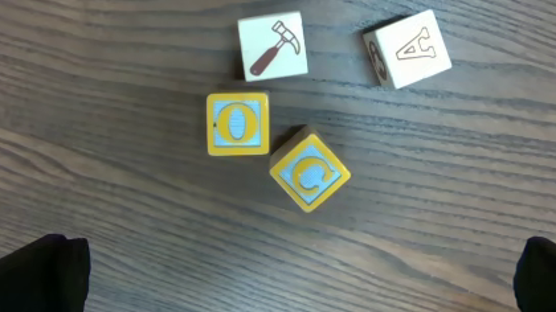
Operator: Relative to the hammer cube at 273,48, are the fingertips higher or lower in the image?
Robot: lower
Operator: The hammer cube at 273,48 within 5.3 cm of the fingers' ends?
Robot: nope
